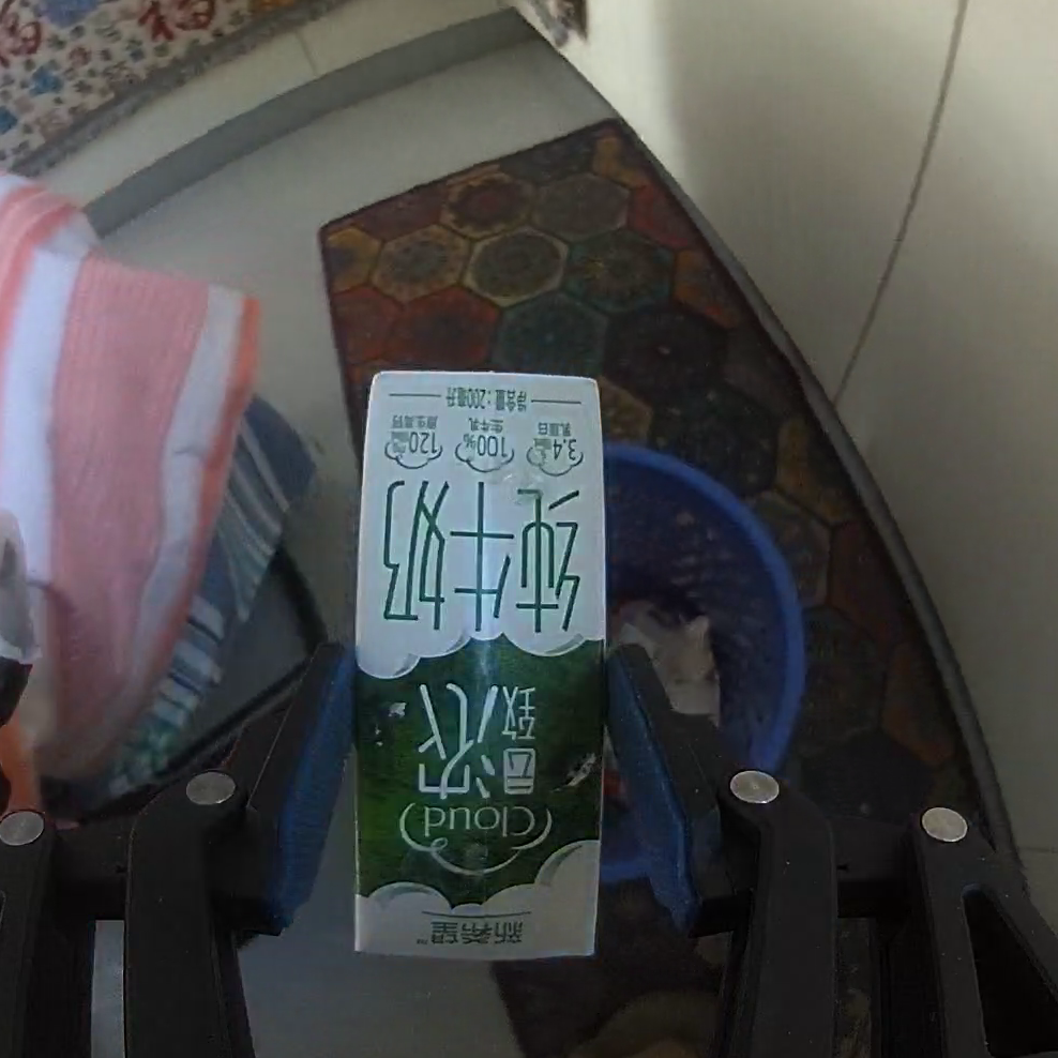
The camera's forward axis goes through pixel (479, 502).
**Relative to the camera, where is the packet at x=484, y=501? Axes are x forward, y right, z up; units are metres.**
(0.125, 0.002, -0.001)

